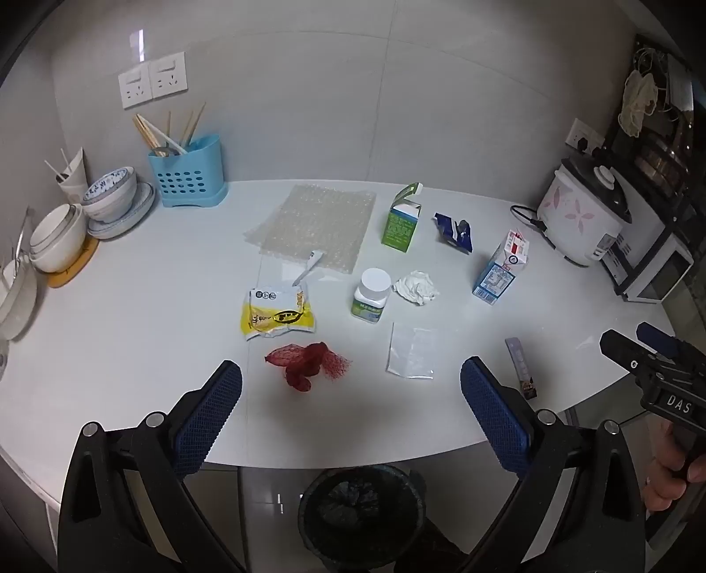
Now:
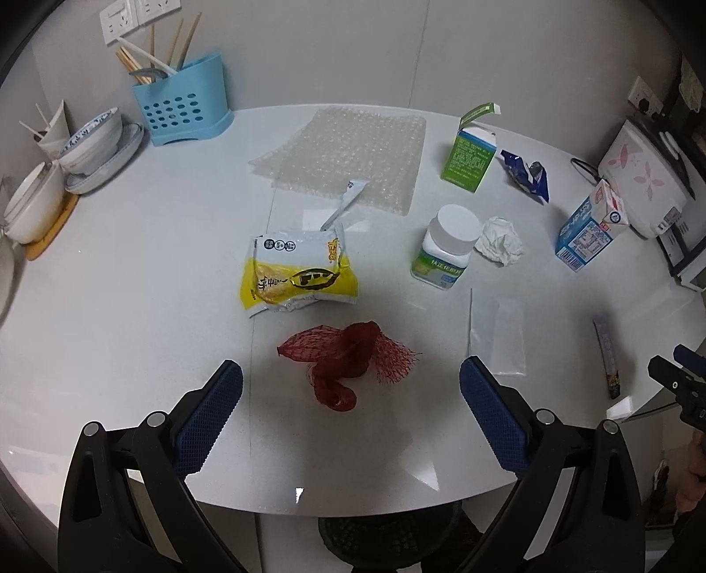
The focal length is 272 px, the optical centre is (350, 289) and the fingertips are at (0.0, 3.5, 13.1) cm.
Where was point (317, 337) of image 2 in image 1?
[289, 352]
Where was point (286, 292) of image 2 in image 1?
[270, 325]
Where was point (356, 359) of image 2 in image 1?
[312, 364]
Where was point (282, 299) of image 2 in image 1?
[267, 329]
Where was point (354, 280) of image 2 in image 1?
[313, 318]
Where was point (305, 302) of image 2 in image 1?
[282, 331]
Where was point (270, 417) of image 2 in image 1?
[260, 401]
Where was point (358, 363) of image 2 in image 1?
[313, 367]
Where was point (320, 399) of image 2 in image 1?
[290, 384]
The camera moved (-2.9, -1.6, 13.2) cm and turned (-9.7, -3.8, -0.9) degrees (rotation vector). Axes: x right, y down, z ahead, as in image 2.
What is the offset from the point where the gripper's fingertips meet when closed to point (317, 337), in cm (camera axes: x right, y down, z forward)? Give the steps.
Match in image 1: (289, 352)
Lens distortion: small
With the camera's turn undone = (289, 352) rotated by (9.7, 3.8, 0.9) degrees = (308, 304)
Parallax in y = 304 - 337 = -33 px
Pixels from centre = 304 - 289 = 15 px
Depth = (focal length × move down - pixels from centre × move ahead) / parallax = (272 × (-1.6) - 15 × 13.2) / (-33) = (-435.2 - 198) / (-33) = -633.2 / (-33) = 19.2 cm
Right of the camera = (x - centre x) × depth / focal length = (317 - 350) × 19.2 / 272 = -2.3 cm
Down from the camera = (y - centre y) × depth / focal length = (337 - 289) × 19.2 / 272 = 3.4 cm
From the fingertips = (right, down, depth) - fingertips = (-2.3, 3.4, 19.2) - (0.0, 3.5, 13.1) = (-2.3, -0.1, 6.1) cm
Between the fingers? no
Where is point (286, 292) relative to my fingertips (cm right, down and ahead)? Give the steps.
Match in image 1: (270, 325)
Lens distortion: too large to triangulate
Estimated depth ≈ 21.0 cm
Right of the camera ≈ -5.1 cm
Down from the camera ≈ 0.3 cm
From the fingertips = (right, down, depth) - fingertips = (-5.1, 0.3, 21.0) - (0.0, 3.5, 13.1) = (-5.1, -3.2, 7.9) cm
Between the fingers? no
